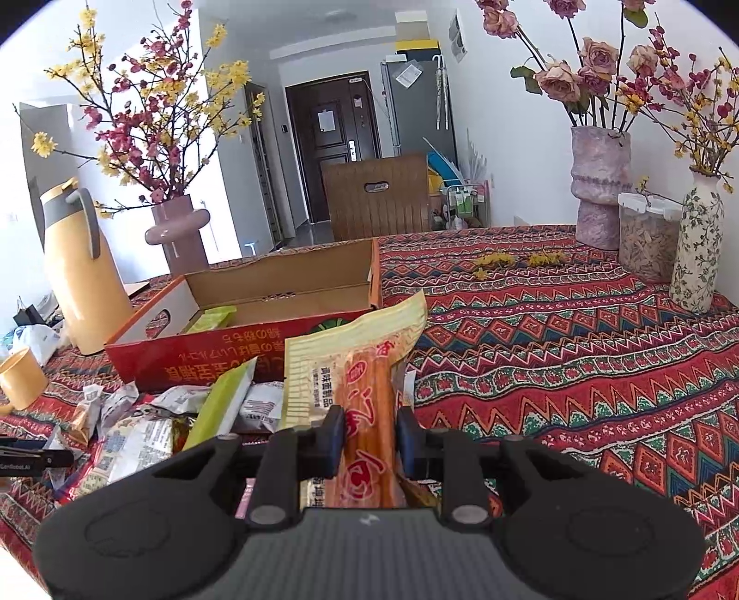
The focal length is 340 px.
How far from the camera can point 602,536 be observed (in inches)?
1.63

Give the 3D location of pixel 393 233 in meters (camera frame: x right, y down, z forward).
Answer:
(0.088, -0.377, 1.264)

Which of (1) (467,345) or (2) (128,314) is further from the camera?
(2) (128,314)

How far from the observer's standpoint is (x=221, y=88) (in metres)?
0.461

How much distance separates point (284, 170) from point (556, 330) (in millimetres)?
4302

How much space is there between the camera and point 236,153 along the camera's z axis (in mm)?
2771

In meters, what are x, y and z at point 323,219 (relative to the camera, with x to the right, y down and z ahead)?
(-0.676, -1.628, 4.725)

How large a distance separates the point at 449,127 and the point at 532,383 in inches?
120.36

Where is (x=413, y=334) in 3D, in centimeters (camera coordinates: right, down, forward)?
(2.0, 0.1, 15.8)

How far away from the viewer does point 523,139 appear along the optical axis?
1.166 meters

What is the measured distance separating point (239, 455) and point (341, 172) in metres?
1.305

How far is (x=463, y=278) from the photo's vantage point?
484 millimetres

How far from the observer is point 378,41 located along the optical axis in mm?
3224

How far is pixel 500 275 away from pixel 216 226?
2895mm

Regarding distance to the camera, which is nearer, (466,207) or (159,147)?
(159,147)

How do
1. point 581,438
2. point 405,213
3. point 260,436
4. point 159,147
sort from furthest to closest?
point 405,213, point 159,147, point 260,436, point 581,438

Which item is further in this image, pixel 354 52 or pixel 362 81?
pixel 362 81

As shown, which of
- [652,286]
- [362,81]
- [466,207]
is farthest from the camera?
[362,81]

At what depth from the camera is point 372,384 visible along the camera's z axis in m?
0.142

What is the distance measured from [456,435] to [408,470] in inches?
0.67

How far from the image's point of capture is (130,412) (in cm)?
25.6

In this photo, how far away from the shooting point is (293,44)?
3.192 metres

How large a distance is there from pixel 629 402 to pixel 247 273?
1.713 ft
